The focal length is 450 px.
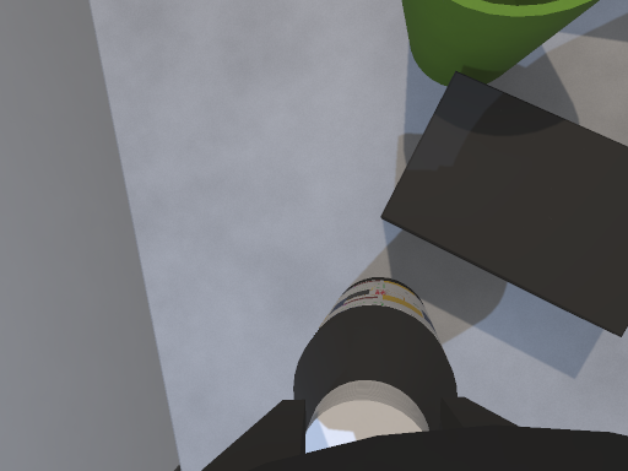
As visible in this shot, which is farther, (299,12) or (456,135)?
(299,12)

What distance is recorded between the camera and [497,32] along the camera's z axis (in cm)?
14.2

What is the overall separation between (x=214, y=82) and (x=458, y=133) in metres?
0.15

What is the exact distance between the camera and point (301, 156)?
0.25 meters

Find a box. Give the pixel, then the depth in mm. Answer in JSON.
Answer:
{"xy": [523, 199], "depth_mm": 170}

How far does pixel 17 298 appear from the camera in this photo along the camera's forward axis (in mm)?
553

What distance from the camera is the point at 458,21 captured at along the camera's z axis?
142 mm

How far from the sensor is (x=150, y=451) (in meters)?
0.75

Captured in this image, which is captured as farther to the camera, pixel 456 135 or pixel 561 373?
pixel 561 373

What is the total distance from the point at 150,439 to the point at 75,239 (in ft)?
1.16

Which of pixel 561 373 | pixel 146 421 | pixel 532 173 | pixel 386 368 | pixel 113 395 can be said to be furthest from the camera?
pixel 146 421

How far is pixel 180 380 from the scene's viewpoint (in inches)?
10.31

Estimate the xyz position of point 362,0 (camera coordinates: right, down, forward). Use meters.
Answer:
(0.026, -0.125, 0.241)

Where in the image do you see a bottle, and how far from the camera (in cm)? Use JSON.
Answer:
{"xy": [368, 357], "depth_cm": 12.3}

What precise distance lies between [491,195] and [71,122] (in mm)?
730

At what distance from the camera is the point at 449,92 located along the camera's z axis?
0.17m

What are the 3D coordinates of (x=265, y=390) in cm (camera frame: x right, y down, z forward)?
(-2.7, 8.7, 25.4)

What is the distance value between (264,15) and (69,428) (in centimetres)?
58.4

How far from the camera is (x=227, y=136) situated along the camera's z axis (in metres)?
0.25
